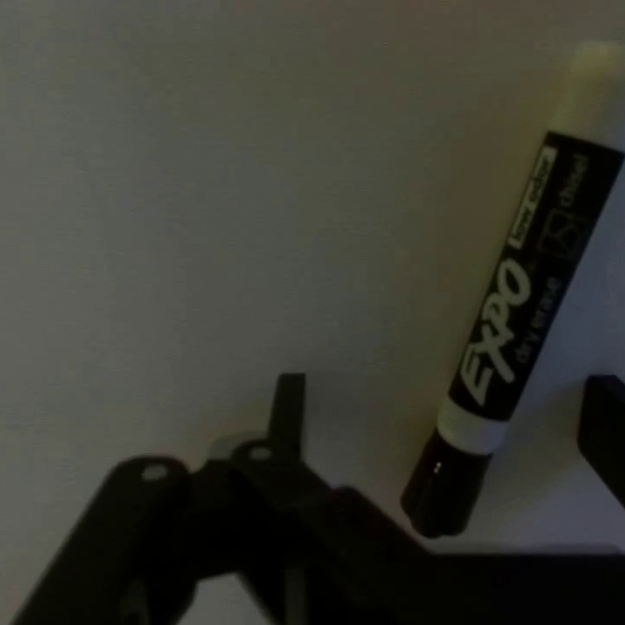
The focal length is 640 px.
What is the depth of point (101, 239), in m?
0.158
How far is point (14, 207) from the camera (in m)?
0.157
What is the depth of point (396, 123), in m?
0.145
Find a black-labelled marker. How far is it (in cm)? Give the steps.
Pixel: (534, 269)
Opposite edges: (490, 279), (560, 307)
Size in pixels = sqrt((560 - 490)^2 + (307 - 279)^2) = 75 px
Actual size ≈ 1.6 cm
Depth = focal length * actual size / size in pixels = 640 * 1.6 / 75 = 13.7 cm
